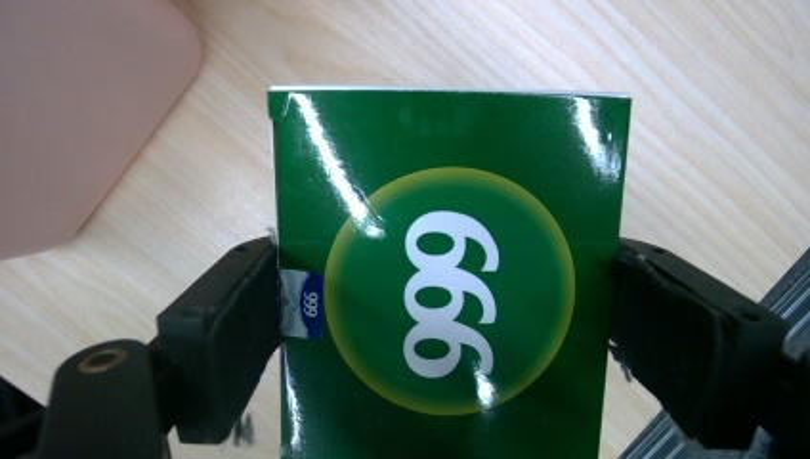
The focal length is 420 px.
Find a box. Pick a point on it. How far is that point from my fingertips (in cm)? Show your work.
Where the fingertips would meet: at (437, 253), depth ≈ 11.2 cm
Box: at (447, 188), depth ≈ 8.5 cm
Forward = object depth - fingertip depth = 8.5 - 11.2 = -2.7 cm
Right of the fingertips ≈ 0.0 cm
Down from the fingertips ≈ -1.5 cm
Total distance = √(forward² + right² + down²) = √((-2.7)² + 0.0² + (-1.5)²) = 3.1 cm
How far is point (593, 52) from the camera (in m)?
0.226
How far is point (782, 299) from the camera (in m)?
0.245
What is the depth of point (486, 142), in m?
0.084
